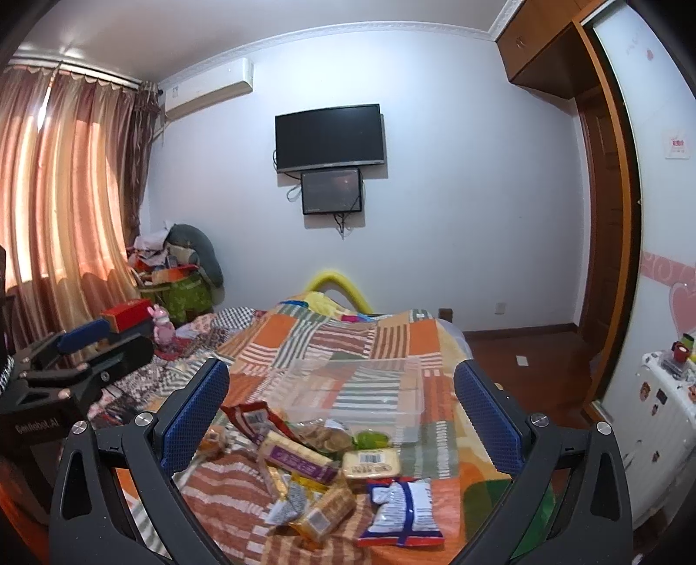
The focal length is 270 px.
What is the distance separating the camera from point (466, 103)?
1.41m

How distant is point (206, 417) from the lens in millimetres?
84

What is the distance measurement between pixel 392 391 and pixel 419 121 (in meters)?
1.73

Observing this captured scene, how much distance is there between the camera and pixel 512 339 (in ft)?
5.75

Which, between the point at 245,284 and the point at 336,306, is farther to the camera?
the point at 245,284

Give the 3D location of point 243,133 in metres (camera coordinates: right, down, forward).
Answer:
(-0.725, -1.165, 1.678)

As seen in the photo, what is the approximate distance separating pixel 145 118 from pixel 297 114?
1501 mm

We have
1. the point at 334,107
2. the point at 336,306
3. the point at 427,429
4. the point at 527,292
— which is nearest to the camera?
the point at 427,429

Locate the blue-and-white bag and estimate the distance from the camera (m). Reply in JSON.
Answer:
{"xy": [403, 506], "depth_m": 0.206}

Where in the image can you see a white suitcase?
[666,417]

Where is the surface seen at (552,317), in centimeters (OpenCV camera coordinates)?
(175.9, 23.9, 171.3)

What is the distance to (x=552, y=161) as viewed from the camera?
139.5cm

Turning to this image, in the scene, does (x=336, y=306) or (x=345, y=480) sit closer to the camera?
(x=345, y=480)

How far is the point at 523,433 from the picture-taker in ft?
0.20

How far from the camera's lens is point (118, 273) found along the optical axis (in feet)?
4.92

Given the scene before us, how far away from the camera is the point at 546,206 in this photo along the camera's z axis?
150.2 centimetres

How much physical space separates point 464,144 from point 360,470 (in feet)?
6.26

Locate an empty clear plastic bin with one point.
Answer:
(348, 387)

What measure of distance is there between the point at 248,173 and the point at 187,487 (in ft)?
6.32

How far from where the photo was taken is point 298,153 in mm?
1603
